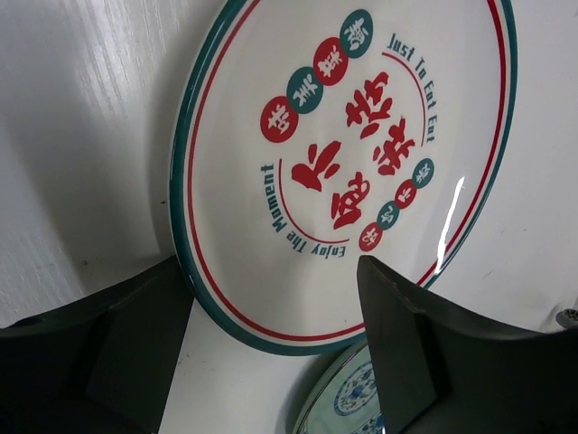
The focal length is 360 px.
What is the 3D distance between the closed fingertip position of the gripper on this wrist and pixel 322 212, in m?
0.038

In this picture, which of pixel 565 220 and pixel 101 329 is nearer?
pixel 101 329

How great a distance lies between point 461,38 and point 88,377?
20.4 centimetres

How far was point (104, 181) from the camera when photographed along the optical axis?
119 mm

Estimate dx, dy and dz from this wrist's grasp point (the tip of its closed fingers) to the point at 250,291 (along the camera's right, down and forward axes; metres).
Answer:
(-0.012, 0.017, 0.016)

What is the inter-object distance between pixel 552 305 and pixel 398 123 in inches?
17.96

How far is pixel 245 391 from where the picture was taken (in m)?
0.201

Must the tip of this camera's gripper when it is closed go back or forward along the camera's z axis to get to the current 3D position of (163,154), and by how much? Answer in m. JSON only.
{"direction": "back", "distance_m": 0.024}

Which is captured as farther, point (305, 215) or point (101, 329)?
point (305, 215)

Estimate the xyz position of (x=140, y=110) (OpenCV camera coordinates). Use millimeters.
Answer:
(-49, -36, 116)

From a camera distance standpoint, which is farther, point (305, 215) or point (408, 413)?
point (305, 215)

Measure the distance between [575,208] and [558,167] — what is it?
99mm

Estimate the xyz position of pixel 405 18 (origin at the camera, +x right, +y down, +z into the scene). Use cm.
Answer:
(5.1, -8.8, 15.3)

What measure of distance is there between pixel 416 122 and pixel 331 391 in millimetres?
184

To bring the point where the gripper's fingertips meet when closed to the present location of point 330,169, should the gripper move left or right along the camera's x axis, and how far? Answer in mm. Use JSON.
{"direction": "right", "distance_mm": 25}

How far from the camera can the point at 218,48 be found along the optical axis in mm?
115

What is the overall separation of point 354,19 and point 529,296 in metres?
0.408

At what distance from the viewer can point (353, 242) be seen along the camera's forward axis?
0.636 ft

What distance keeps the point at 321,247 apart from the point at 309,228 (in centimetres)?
1.6

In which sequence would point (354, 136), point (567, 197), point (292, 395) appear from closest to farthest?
point (354, 136), point (292, 395), point (567, 197)

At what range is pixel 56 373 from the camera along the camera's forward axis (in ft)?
0.208

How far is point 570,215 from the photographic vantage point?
0.378 metres

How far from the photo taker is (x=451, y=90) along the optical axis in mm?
188

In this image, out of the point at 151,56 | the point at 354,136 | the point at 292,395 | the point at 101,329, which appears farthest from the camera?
the point at 292,395

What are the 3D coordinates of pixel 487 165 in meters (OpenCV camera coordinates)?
(0.129, -0.035, 0.230)

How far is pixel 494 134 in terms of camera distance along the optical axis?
220 mm

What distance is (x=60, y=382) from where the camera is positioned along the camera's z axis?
65mm
